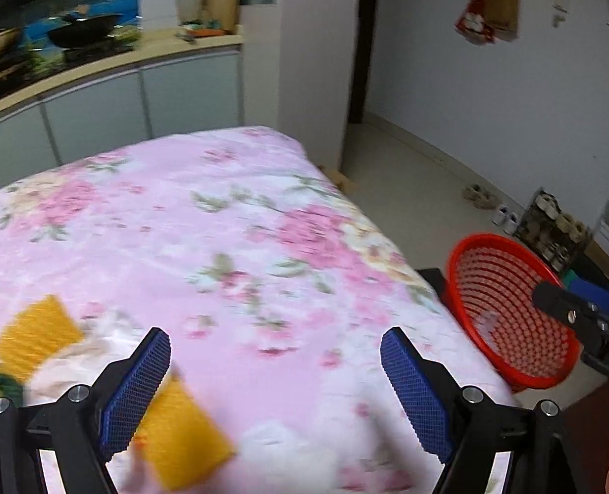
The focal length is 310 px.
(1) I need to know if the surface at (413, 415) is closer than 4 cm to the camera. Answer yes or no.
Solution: No
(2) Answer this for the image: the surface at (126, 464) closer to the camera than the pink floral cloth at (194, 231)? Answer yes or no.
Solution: Yes
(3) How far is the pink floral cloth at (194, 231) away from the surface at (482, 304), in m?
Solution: 0.402 m
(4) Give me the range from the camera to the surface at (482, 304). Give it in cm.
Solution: 39.6 cm
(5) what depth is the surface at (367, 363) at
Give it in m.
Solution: 0.193 m
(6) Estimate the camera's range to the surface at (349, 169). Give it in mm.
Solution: 1738 mm
